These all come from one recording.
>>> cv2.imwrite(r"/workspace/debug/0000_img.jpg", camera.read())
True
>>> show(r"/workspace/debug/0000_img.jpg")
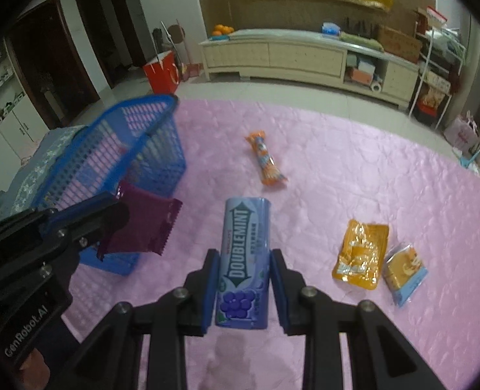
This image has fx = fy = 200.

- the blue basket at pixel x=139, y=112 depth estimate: 0.28 m
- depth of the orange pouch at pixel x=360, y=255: 0.20 m
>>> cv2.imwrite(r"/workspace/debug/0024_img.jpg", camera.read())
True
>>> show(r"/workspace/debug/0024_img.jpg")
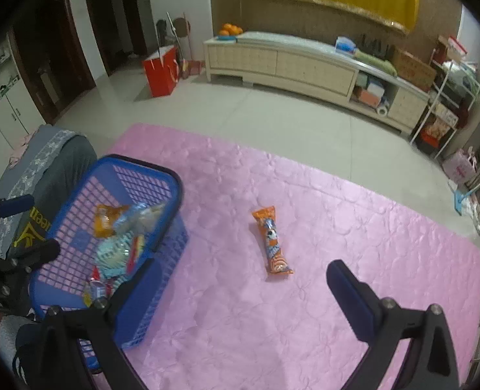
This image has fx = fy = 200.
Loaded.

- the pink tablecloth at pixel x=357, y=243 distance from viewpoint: 0.29 m
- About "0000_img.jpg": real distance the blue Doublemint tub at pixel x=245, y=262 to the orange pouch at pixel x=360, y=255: 0.18 m
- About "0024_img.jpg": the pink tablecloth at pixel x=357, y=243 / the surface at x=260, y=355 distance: 0.23 m
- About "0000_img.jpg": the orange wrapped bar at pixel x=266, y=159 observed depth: 0.28 m
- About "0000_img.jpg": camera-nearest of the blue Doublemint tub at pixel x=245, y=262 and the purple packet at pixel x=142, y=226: the blue Doublemint tub
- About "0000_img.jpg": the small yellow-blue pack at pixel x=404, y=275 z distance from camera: 0.16 m
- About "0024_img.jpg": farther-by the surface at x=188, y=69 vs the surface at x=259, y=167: 1.16 m
